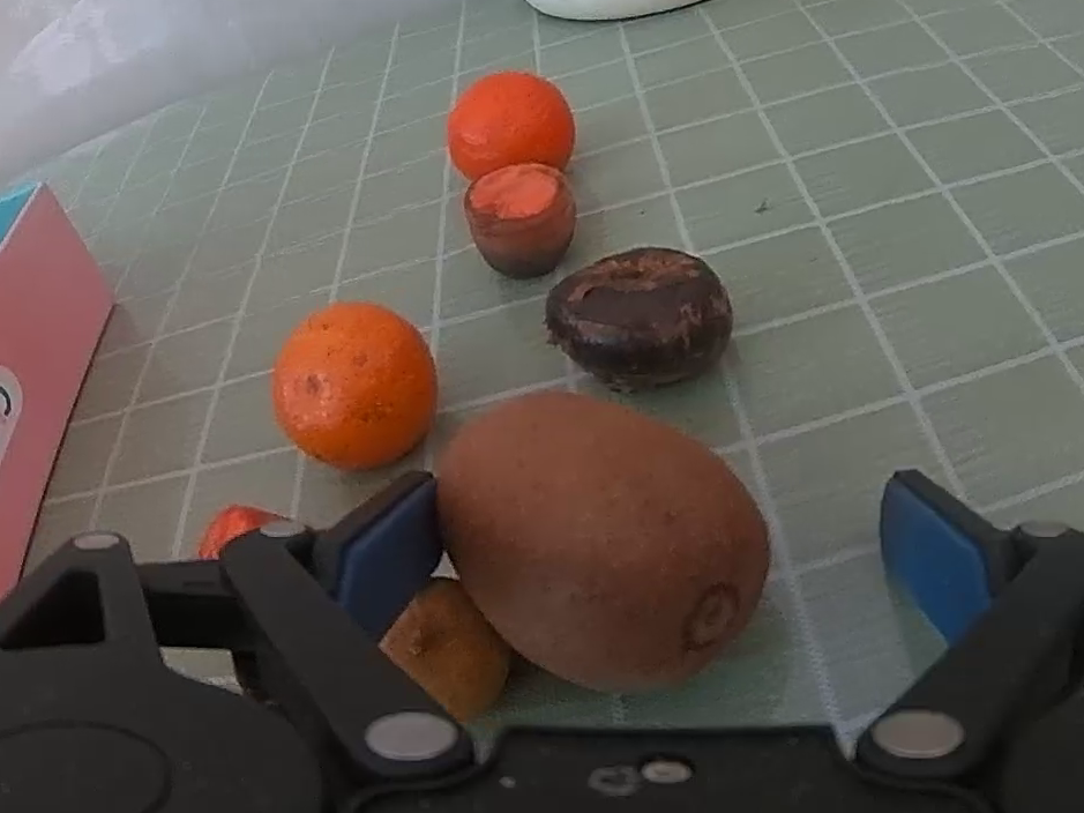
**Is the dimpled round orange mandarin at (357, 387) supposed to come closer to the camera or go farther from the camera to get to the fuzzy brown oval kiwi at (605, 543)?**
closer

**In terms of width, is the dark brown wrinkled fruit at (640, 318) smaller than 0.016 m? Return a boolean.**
false

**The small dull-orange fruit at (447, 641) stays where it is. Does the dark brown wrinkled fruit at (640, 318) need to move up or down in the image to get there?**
down

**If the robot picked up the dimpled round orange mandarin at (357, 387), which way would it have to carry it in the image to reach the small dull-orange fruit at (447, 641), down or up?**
down

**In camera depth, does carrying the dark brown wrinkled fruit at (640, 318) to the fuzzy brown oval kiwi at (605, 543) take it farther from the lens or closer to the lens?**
closer

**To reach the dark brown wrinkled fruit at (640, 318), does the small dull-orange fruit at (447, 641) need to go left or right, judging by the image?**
right

